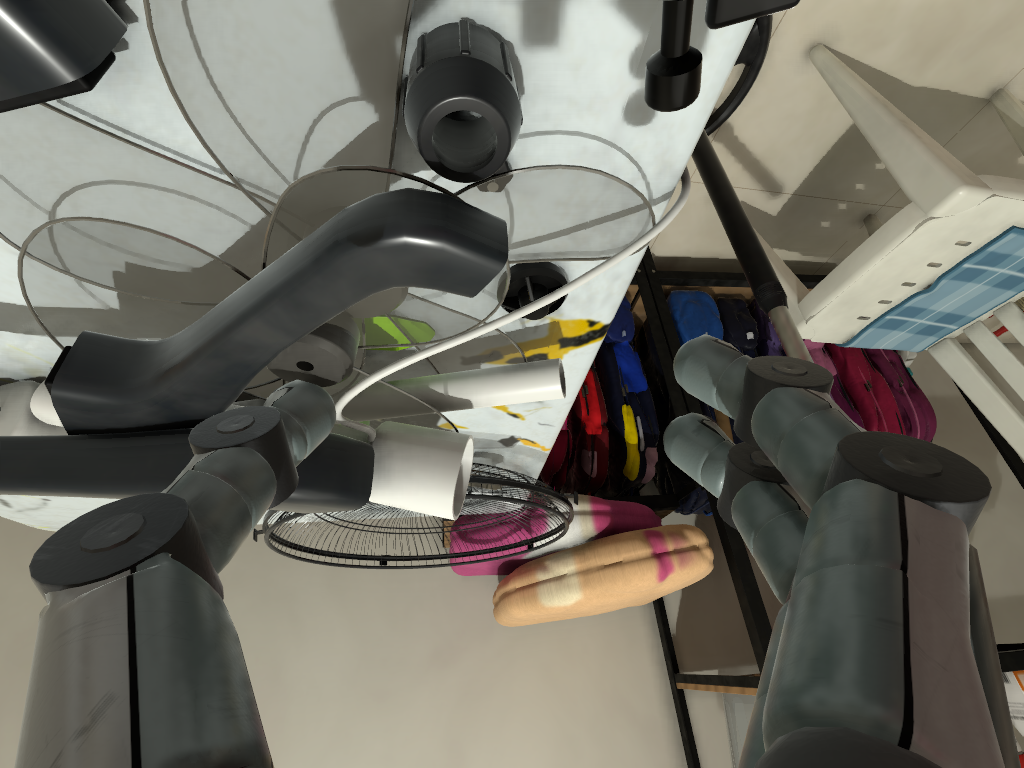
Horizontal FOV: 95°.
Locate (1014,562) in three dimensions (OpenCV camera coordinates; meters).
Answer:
(1.548, 0.550, 1.442)

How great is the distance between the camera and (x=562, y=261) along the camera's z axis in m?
0.321

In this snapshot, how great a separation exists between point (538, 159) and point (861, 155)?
1.268m

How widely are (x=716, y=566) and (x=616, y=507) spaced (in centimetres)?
62.0

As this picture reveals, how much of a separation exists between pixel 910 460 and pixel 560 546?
87.7 cm

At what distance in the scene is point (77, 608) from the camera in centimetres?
6.0

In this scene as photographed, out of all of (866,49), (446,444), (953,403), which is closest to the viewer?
(446,444)

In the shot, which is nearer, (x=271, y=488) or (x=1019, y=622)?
(x=271, y=488)

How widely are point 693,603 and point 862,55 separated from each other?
4.289ft

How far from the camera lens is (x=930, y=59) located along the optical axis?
0.942 meters

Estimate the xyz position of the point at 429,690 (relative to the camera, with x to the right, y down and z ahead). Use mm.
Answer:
(-194, 721, 1101)

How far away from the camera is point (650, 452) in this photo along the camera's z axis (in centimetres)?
105.6

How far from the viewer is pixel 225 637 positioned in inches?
2.46

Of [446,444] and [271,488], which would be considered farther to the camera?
[446,444]

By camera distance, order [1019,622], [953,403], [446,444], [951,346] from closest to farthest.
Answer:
[446,444] < [951,346] < [1019,622] < [953,403]

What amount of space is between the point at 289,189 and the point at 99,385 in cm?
15.9

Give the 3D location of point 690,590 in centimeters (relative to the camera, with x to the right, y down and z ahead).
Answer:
(49.1, 56.8, 128.7)

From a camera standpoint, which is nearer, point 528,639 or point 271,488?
point 271,488

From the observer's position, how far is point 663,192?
0.916 ft

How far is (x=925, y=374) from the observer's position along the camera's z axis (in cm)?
180.3

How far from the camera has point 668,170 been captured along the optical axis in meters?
0.266

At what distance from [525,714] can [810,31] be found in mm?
1549

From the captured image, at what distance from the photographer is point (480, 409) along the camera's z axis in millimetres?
498
